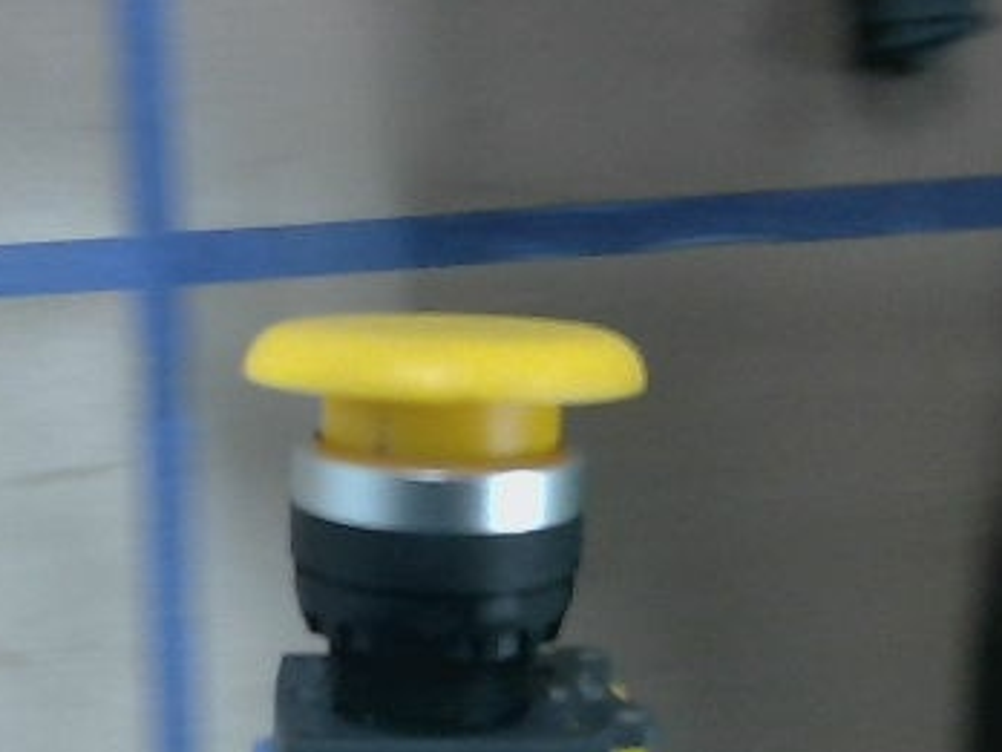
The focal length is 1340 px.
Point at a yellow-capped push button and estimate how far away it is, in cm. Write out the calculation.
Position in the image: (421, 387)
Opposite edges: (303, 391), (637, 391)
Size in pixels = 637 - 303 = 334 px
Physical size ≈ 3.5 cm
Depth = focal length × physical size / size in pixels = 1340 × 3.5 / 334 = 14.0 cm
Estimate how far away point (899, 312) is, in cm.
26.3
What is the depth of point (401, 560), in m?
0.138
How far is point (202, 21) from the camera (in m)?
0.252
